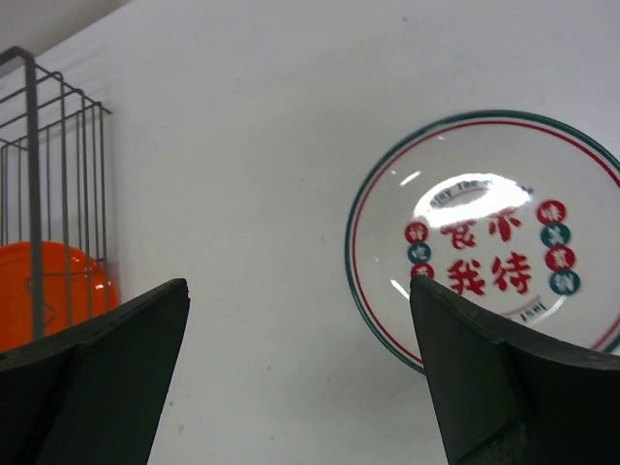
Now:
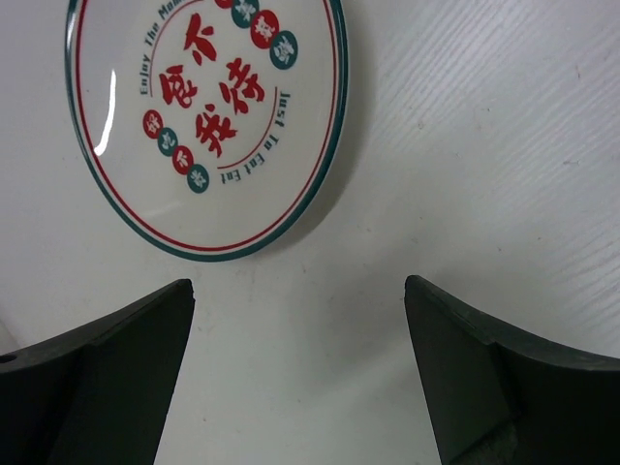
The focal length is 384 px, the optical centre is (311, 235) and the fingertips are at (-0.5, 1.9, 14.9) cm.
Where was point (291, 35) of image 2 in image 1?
[577, 279]
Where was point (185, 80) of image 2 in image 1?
[469, 232]
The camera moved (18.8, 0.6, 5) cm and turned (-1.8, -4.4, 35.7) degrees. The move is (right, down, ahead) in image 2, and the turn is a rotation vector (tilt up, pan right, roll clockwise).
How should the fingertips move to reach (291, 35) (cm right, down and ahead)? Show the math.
Match in image 1: (577, 279)
Lens distortion: small
With the camera's turn undone = (577, 279) rotated by (1.8, 4.4, -35.7) degrees = (593, 87)
Shift in x = 593 - 291 = 302 px
Pixels from centre = 593 - 311 = 282 px
Depth = (focal length * move right - pixels from centre * move ahead) / shift = (384 * 18.8 - 282 * 5) / 302 = (7219.2 - 1410) / 302 = 5809.2 / 302 = 19.2 cm
Right of the camera = (x - centre x) * depth / focal length = (291 - 311) * 19.2 / 384 = -1.0 cm
Down from the camera = (y - centre y) * depth / focal length = (35 - 235) * 19.2 / 384 = -10.0 cm
From the fingertips = (right, down, depth) - fingertips = (-1.0, -10.0, 19.2) - (-0.5, 1.9, 14.9) = (-0.5, -11.9, 4.3) cm
Would the fingertips close on that exact spot? no
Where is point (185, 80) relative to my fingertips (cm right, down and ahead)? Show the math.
Match in image 1: (469, 232)
Lens distortion: small
With the camera's turn undone = (469, 232) rotated by (1.8, 4.4, -35.7) degrees = (467, 116)
Shift in x = 467 - 185 = 282 px
Pixels from centre = 467 - 311 = 156 px
Depth = (focal length * move right - pixels from centre * move ahead) / shift = (384 * 18.8 - 156 * 5) / 282 = (7219.2 - 780) / 282 = 6439.2 / 282 = 22.8 cm
Right of the camera ≈ -7.6 cm
Down from the camera ≈ -9.3 cm
From the fingertips = (right, down, depth) - fingertips = (-7.6, -9.3, 22.8) - (-0.5, 1.9, 14.9) = (-7.1, -11.2, 7.9) cm
Would the fingertips close on that exact spot? no
